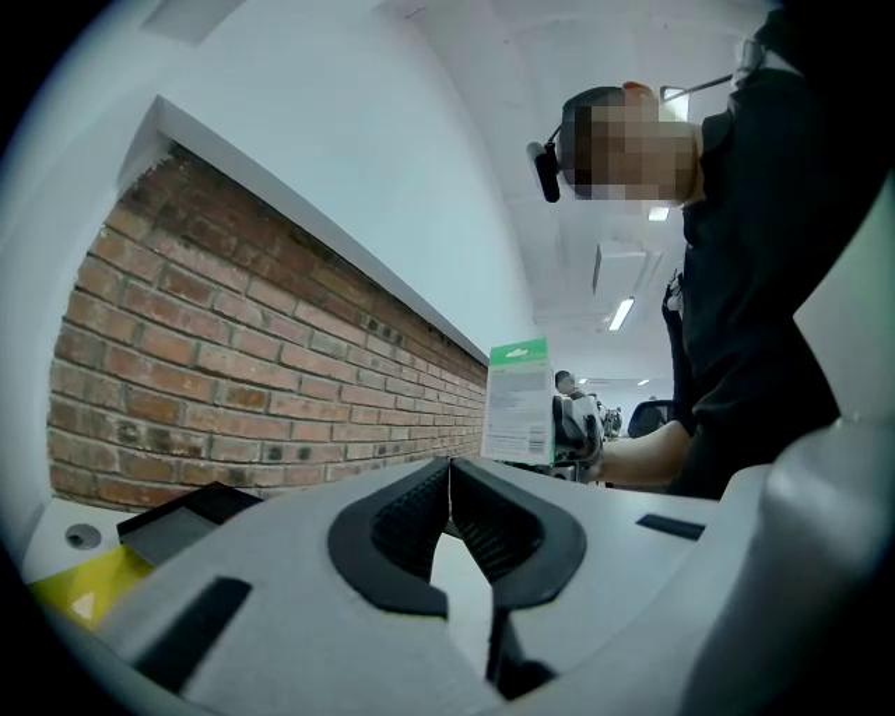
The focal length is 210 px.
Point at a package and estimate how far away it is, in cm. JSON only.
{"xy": [518, 434], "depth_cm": 19.0}
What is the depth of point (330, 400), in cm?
54.0
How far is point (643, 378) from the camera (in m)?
3.987
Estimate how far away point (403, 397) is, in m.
0.811
